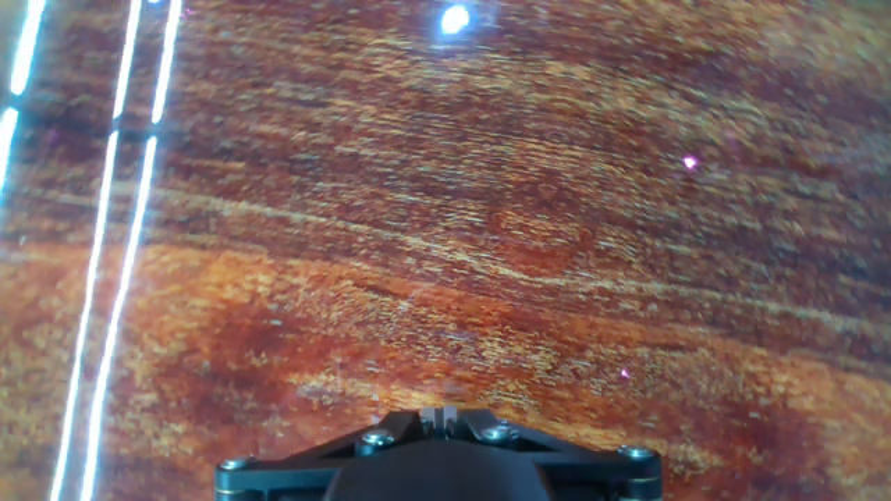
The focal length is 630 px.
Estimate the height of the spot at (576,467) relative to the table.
about 0.155 metres
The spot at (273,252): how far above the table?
about 0.000 metres
